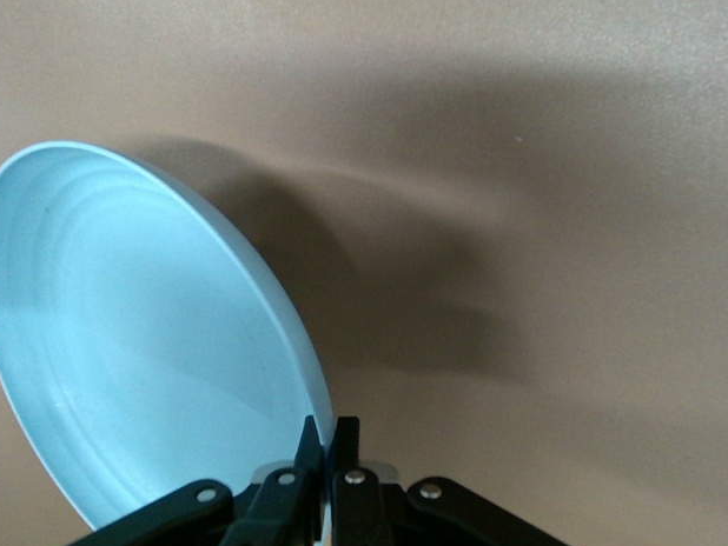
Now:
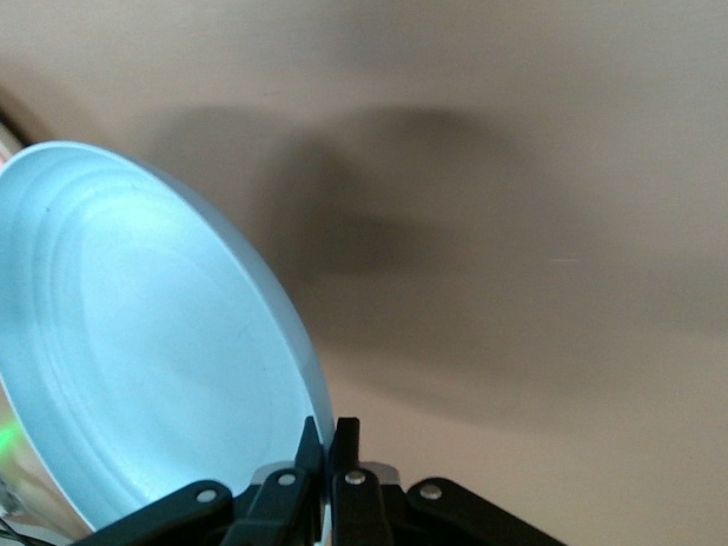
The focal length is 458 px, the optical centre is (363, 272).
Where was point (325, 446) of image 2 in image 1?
on the gripper
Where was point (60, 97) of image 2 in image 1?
out of view
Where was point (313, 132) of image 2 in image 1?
out of view
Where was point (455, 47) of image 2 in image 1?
out of view
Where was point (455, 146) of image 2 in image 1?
out of view
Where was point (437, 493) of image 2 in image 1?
on the gripper
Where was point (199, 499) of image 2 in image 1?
on the gripper
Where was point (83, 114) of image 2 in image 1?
out of view
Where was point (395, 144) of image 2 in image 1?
out of view
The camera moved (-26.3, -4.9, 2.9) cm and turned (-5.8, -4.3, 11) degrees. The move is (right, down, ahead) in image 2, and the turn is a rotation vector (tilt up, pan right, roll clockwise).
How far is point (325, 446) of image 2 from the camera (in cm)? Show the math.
Same point in image 1: it moves with the camera, so can't triangulate
Depth ≈ 14.3 cm
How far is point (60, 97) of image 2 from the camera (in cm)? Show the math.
Same point in image 1: out of view, so can't triangulate
Depth ≈ 30.5 cm
